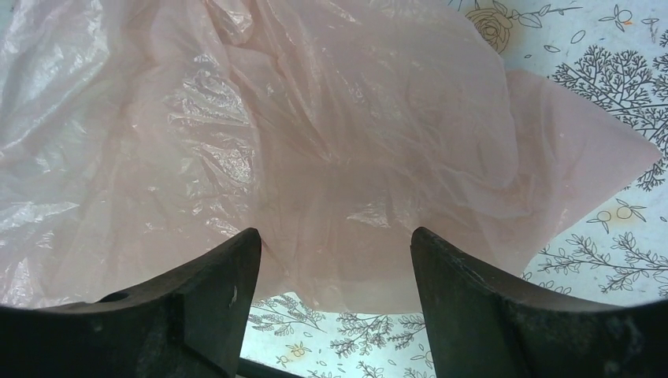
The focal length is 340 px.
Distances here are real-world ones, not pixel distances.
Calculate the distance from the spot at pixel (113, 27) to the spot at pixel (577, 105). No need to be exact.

~305 mm

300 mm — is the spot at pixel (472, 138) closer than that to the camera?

yes

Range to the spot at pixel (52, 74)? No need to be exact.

~270 mm

